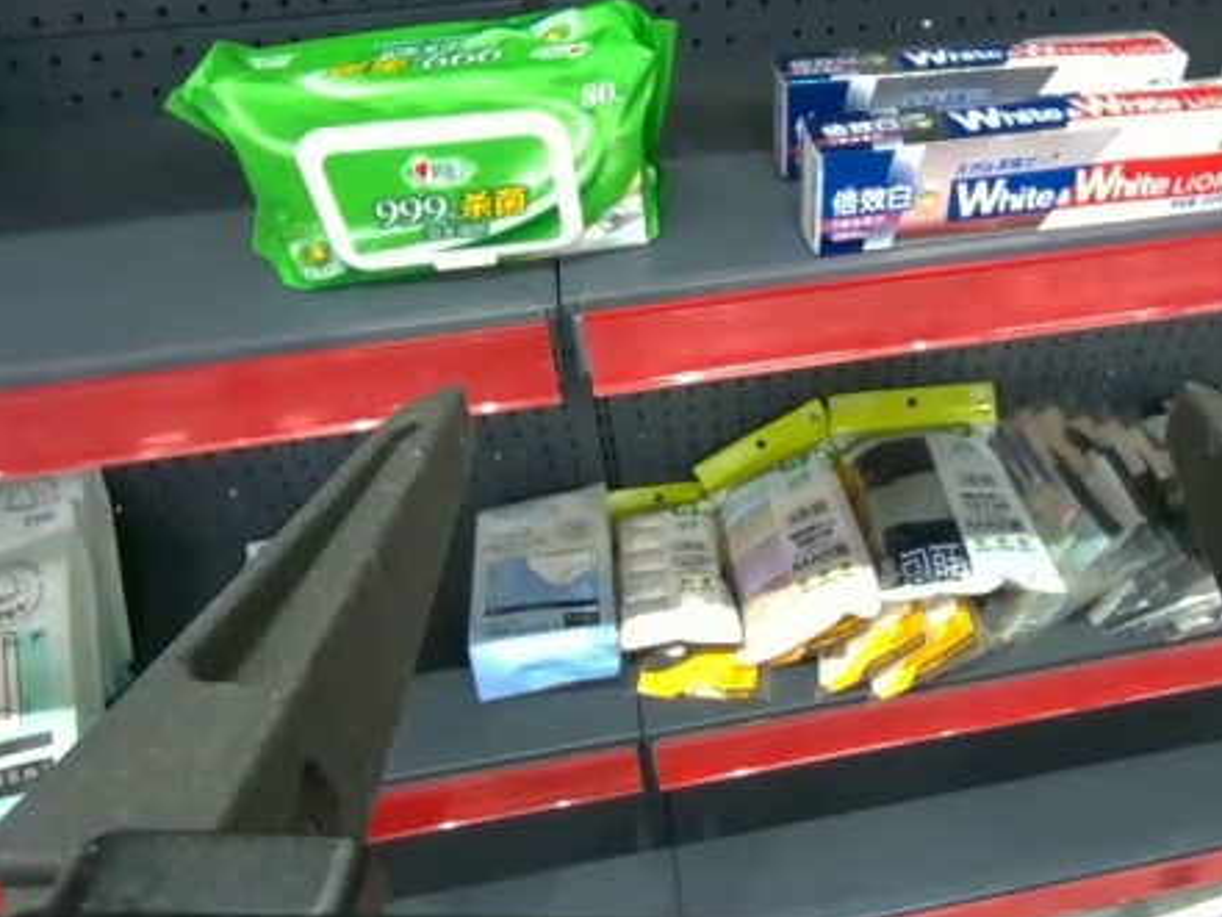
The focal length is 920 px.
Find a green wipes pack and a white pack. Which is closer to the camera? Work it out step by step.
Green wipes pack: pixel (444, 142), depth ≈ 38.5 cm
White pack: pixel (677, 605), depth ≈ 72.5 cm
Depths: 38.5 < 72.5
Answer: green wipes pack
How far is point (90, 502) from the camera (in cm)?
73.2
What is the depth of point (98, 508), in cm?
74.1
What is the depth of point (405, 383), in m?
0.41
